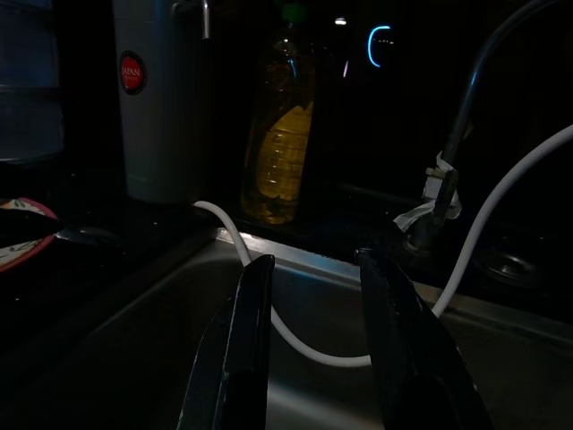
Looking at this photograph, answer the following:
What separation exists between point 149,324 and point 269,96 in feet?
0.931

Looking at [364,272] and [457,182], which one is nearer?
[364,272]

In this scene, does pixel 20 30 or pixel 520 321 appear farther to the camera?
pixel 20 30

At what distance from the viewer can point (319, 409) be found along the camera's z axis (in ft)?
1.406

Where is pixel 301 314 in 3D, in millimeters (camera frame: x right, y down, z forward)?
(19, 127, 428)

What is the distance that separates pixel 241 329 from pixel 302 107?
378 millimetres

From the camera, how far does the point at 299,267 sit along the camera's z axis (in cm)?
42.6

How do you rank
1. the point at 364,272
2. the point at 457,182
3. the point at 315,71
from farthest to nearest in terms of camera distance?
the point at 315,71 → the point at 457,182 → the point at 364,272

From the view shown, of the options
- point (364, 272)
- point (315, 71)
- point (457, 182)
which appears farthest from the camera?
point (315, 71)

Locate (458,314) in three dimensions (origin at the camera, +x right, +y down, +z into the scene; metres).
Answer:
(0.185, 0.113, 0.381)

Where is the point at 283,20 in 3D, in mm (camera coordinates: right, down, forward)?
(-2, -211, 401)

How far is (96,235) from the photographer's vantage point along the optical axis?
355 mm

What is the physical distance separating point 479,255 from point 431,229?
0.303 feet

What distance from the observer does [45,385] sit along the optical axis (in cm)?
24.8

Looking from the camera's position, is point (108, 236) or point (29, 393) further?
point (108, 236)

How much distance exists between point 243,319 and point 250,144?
1.313 ft

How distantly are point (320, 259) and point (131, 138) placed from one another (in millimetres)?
269

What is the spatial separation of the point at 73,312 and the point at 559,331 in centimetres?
45.1

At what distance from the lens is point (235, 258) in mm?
431

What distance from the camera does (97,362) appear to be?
290 mm

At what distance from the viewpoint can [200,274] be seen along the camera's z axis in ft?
1.331

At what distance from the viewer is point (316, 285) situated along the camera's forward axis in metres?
0.419

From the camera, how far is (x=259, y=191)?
0.470m
